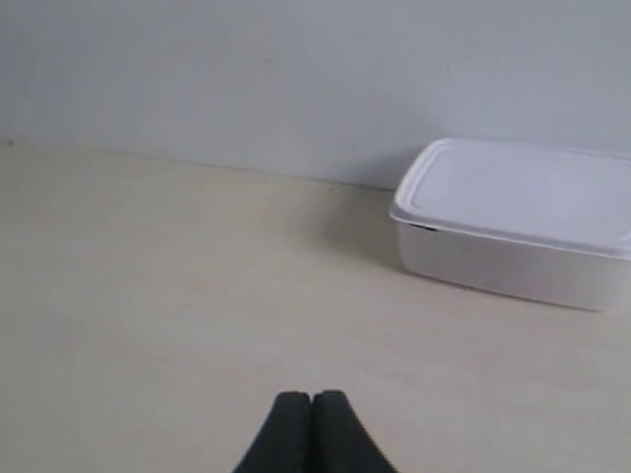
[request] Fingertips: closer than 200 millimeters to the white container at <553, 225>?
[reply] no
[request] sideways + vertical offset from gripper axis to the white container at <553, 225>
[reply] 175 millimeters to the right, 44 millimeters down
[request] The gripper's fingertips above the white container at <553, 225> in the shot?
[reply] no
